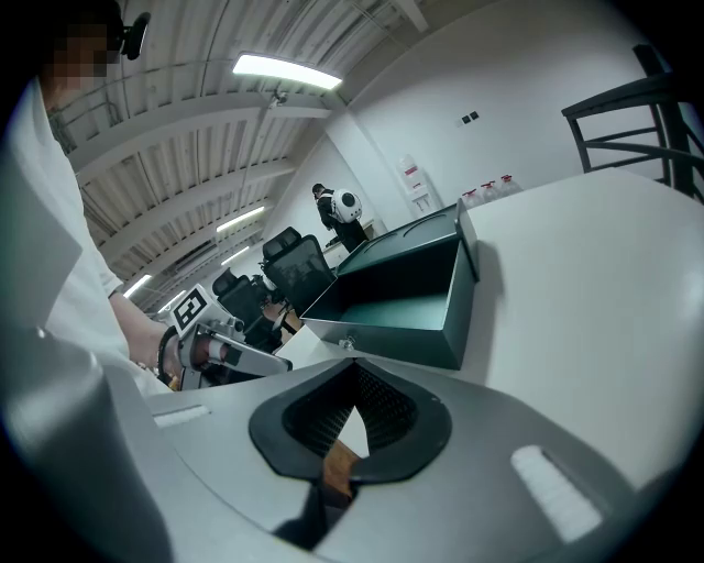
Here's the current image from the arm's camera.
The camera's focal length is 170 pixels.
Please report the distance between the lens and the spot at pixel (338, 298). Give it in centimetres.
44.2 cm

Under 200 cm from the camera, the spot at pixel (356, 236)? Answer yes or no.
yes

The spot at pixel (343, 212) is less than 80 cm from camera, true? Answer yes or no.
no

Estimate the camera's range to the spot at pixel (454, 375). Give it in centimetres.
16.1 cm

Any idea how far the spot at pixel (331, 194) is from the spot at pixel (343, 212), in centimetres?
29.6 cm

